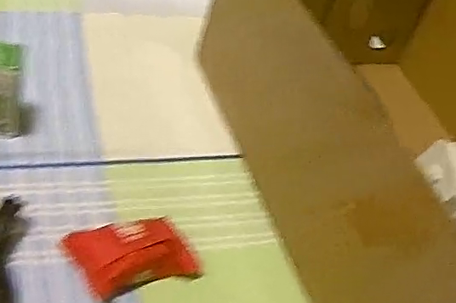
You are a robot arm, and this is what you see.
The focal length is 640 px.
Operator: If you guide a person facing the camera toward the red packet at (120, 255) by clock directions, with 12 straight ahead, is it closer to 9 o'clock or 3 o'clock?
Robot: 3 o'clock
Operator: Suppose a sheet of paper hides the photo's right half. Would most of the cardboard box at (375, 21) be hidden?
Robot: yes
